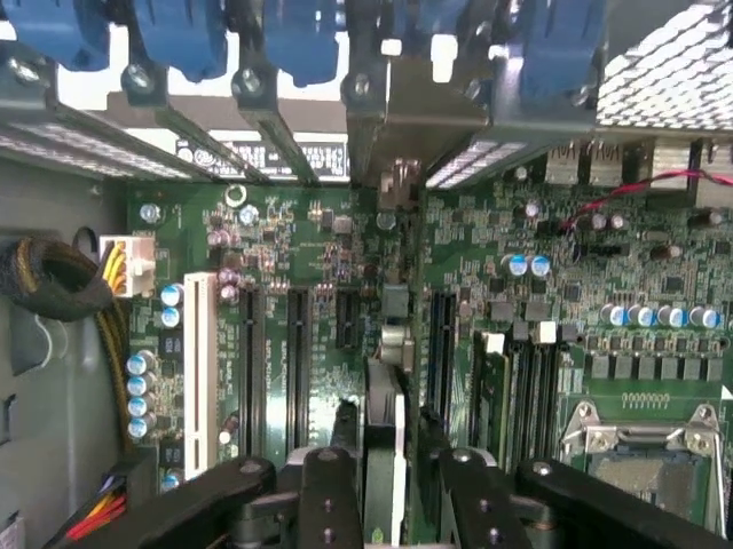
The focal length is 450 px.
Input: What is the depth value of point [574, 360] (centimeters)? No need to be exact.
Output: about 20 cm
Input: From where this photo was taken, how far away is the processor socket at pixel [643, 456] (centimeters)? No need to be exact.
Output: about 20 cm
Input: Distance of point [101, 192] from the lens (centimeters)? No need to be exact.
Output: about 18 cm
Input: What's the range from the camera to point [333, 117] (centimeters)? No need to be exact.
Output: about 9 cm
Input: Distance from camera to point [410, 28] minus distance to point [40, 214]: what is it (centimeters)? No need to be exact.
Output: about -7 cm
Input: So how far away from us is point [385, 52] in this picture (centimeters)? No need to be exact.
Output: about 8 cm
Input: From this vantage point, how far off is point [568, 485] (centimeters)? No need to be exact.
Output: about 9 cm
